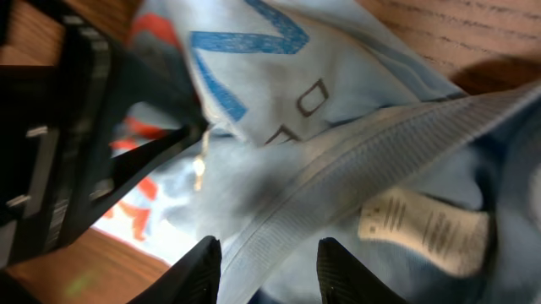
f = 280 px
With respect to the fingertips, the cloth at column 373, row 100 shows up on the right side of the frame.
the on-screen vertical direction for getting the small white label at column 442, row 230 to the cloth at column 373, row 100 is up
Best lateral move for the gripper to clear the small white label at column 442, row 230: left.
